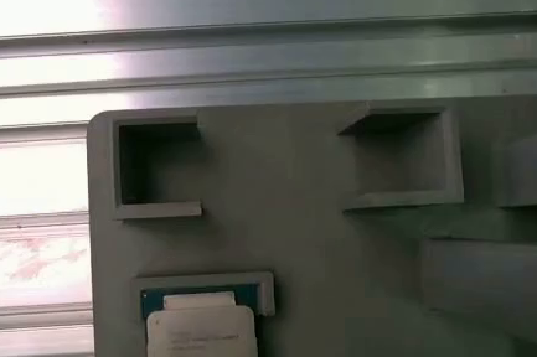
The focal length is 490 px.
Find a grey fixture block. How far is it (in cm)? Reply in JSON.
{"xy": [406, 141], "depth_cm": 20.4}
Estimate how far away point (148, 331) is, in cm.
19.5
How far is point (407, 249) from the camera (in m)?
0.21
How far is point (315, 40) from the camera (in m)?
0.22
